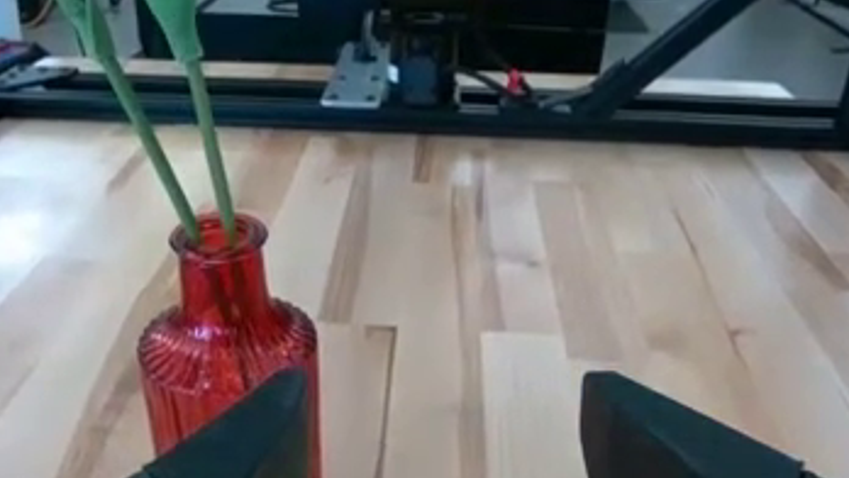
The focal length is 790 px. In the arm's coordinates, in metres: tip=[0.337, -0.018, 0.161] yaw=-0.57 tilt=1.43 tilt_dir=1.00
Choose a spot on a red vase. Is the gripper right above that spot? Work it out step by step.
Red vase: pixel (223, 357)
Where the gripper would land: below the image
Offset right in the image: about -0.058 m
Offset up in the image: about 0.120 m
Image right, in the arm's axes = (cos(yaw), sin(yaw)) = (cos(-0.57), sin(-0.57)) = (0.842, -0.540)
Image up, in the arm's axes = (-sin(yaw), cos(yaw)) = (0.540, 0.842)
Move = offset right * image right + offset up * image up = -0.058 * (0.842, -0.540) + 0.120 * (0.540, 0.842) = (0.016, 0.132) m
Goal = tip + move = (0.337, -0.018) + (0.016, 0.132) = (0.353, 0.114) m
Distance to move = sqrt(0.016^2 + 0.132^2) = 0.133 m
Lined up (within 0.02 m)? 0.133 >= 0.02, so no
